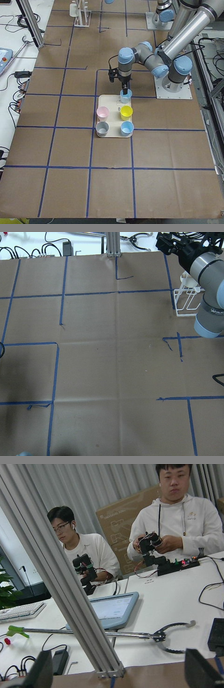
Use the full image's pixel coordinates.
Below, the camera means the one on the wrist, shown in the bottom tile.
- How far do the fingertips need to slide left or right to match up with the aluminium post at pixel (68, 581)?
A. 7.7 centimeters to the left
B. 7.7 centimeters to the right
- A
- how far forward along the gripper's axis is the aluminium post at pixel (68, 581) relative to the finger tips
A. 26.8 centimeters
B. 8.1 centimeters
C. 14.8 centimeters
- A
